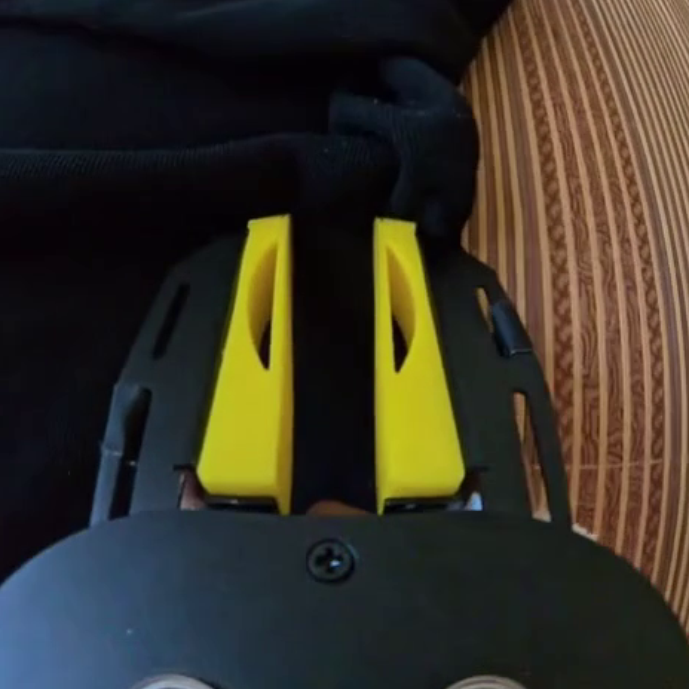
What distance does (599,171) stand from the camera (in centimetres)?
17.9

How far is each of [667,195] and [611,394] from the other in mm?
121

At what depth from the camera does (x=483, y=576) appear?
5.1cm

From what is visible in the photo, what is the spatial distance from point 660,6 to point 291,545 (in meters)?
0.45

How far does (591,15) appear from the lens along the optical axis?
0.20 metres

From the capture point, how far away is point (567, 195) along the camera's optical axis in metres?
0.17

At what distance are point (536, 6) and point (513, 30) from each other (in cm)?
4.2

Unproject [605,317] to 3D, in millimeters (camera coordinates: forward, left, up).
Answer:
(169, -118, 7)

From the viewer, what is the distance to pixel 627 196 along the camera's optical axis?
0.18m

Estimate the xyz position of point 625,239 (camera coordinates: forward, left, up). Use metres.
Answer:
(0.175, -0.141, 0.044)

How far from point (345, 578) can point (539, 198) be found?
0.18 m

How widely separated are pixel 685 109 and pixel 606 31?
0.261ft

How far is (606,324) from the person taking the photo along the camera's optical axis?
6.62 inches

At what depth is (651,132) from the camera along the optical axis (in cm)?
18.8

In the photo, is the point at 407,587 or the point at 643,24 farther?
the point at 643,24

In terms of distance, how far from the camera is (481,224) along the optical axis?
171 millimetres

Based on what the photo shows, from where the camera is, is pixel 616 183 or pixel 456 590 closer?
pixel 456 590

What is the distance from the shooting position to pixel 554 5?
0.20 meters

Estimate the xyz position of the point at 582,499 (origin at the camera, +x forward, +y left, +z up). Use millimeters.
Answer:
(157, -98, -70)

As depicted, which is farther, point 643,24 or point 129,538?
point 643,24

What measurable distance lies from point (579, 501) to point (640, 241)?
0.13 metres
